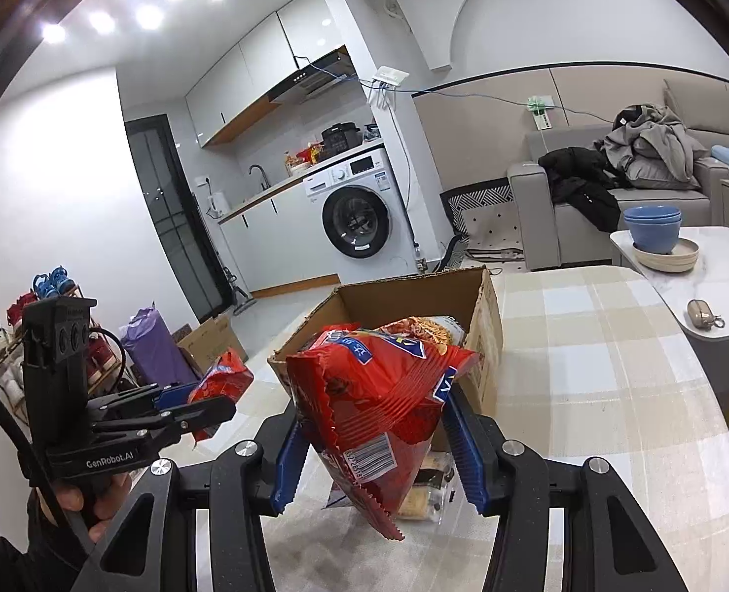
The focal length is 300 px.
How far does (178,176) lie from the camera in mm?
2349

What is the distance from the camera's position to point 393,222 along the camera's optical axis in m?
1.808

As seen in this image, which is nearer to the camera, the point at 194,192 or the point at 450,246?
the point at 450,246

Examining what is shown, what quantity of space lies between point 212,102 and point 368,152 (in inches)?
75.20

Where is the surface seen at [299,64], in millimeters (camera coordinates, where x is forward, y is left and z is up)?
(1759, 506, 1758)

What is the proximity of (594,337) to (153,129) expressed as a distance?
11.109ft

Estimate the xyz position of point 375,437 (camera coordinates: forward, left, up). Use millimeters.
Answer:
(84, -3, -43)

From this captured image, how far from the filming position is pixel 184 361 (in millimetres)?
1370

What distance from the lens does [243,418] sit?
375mm

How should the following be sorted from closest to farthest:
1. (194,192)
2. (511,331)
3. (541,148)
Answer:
(511,331) < (541,148) < (194,192)

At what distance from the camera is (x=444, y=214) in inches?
81.96

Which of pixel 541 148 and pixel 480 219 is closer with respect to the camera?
pixel 541 148

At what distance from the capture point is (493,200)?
6.501ft

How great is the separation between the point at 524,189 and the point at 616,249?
0.699 metres

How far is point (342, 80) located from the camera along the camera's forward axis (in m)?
2.008

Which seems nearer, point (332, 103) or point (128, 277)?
point (128, 277)

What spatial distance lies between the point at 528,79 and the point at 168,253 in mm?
3198

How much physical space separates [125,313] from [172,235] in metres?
1.205

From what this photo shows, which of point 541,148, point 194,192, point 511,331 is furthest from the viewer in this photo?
point 194,192

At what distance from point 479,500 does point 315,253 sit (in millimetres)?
2298

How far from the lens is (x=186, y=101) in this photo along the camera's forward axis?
233.4 cm

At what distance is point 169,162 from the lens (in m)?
2.267

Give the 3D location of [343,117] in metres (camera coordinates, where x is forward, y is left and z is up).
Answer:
(2.210, 0.187, 1.488)
